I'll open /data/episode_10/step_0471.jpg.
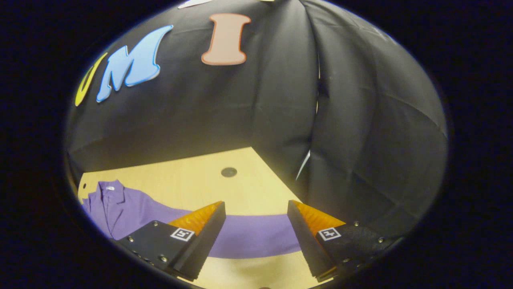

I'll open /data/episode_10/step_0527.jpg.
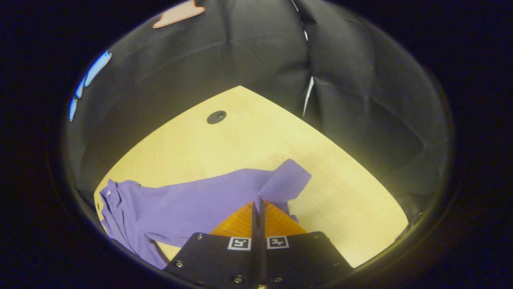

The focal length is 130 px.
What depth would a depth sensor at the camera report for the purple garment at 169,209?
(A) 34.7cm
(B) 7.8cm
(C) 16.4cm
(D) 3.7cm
(C)
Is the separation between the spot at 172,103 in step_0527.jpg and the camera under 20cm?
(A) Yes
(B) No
(B)
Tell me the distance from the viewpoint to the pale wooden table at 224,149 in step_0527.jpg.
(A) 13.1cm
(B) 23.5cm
(B)
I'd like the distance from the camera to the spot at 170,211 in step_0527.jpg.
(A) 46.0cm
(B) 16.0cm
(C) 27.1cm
(B)
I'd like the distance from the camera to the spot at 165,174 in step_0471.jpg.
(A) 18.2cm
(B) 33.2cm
(B)
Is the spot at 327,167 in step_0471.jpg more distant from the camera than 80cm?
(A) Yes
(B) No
(B)
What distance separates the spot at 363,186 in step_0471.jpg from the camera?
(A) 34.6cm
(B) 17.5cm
(A)
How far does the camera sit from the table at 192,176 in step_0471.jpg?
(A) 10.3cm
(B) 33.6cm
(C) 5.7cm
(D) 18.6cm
(B)
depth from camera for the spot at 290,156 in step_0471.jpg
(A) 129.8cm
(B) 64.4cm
(B)
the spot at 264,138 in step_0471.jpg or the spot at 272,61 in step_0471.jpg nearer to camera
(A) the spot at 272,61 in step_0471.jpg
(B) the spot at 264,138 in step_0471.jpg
(A)
